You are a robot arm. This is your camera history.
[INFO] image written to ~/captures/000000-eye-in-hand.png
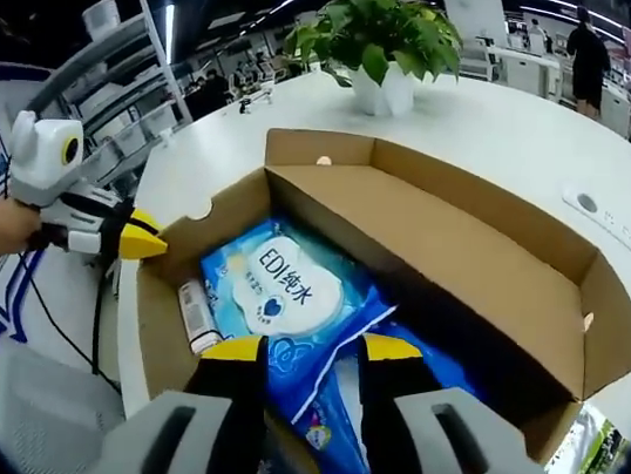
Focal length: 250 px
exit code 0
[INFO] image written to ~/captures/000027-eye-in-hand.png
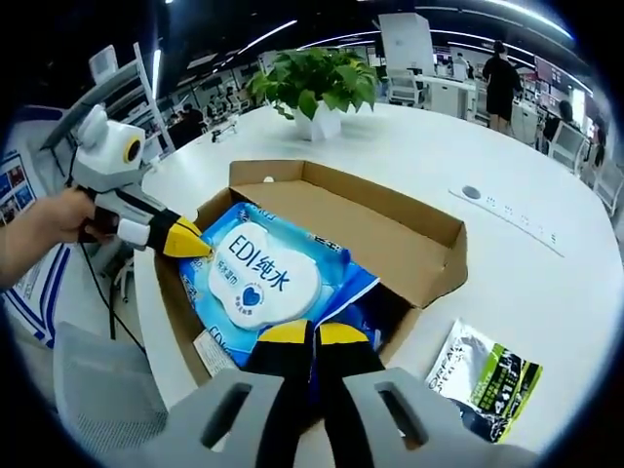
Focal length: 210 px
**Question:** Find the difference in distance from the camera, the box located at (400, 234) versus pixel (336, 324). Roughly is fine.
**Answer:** 13 cm

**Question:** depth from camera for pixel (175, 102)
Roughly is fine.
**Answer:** 419 cm

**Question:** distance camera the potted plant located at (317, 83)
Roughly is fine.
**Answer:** 43 cm

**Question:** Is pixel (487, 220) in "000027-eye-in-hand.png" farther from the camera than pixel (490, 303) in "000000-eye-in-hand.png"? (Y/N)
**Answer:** Y

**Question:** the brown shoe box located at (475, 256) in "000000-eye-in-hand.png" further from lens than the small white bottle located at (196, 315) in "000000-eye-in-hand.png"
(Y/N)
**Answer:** N

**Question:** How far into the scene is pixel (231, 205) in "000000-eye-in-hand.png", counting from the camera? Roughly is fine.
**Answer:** 23 cm

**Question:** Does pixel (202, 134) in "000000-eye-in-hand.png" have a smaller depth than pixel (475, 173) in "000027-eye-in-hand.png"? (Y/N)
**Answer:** N

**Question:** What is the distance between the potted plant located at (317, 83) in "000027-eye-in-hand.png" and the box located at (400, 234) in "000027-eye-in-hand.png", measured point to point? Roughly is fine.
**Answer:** 43 cm

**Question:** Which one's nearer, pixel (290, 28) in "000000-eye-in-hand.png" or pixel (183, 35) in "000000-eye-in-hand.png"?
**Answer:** pixel (183, 35) in "000000-eye-in-hand.png"

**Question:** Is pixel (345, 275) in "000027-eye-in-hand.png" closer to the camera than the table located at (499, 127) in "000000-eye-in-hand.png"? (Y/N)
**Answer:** Y

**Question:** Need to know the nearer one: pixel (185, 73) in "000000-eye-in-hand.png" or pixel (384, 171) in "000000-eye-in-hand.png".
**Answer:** pixel (384, 171) in "000000-eye-in-hand.png"

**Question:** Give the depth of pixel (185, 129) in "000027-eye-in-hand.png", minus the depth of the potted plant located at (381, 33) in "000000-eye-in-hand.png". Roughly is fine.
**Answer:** 189 cm

